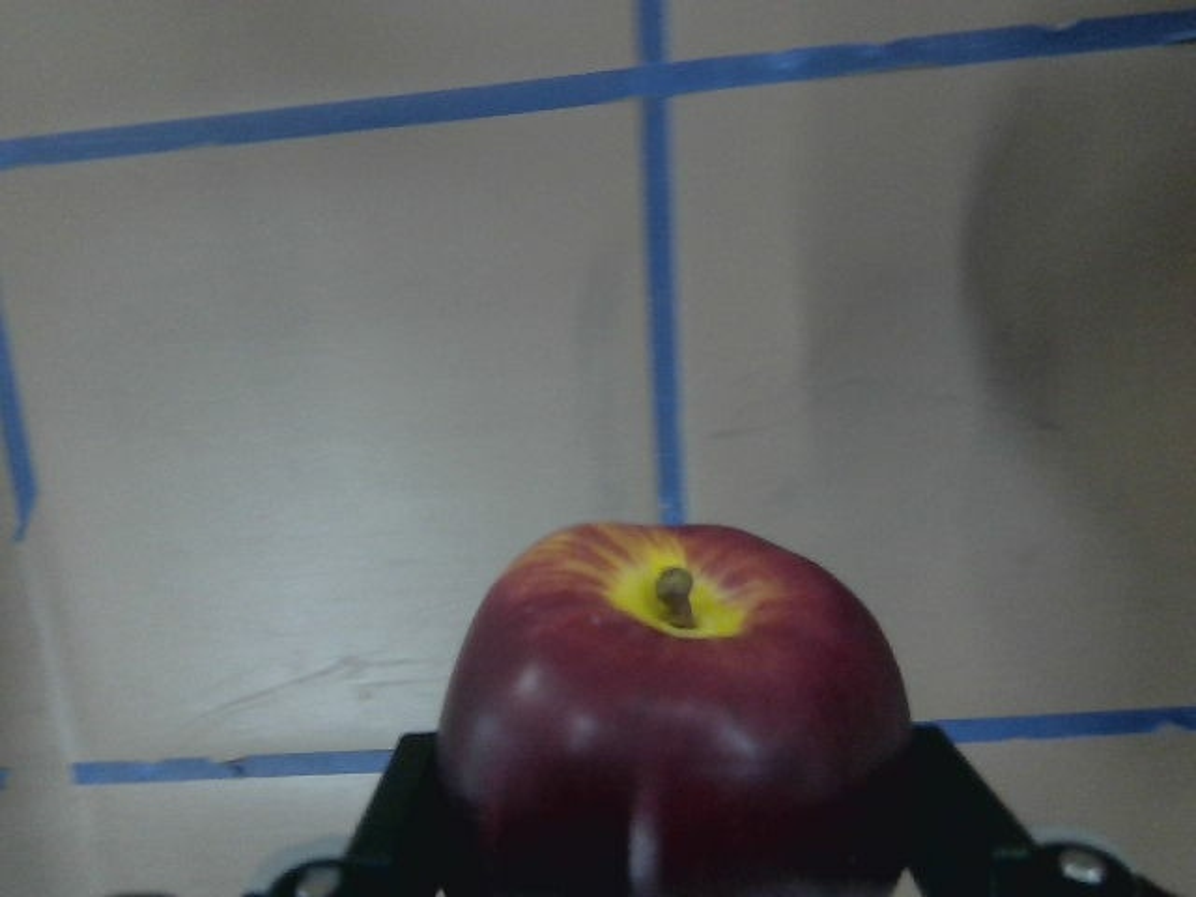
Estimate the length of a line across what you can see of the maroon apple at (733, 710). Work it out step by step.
Actual size ≈ 7.5 cm
Opposite edges: (443, 710), (907, 710)
Size in the image = 907 − 443 = 464 px
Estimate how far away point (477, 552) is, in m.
0.320
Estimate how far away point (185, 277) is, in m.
0.305
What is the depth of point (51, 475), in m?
0.324
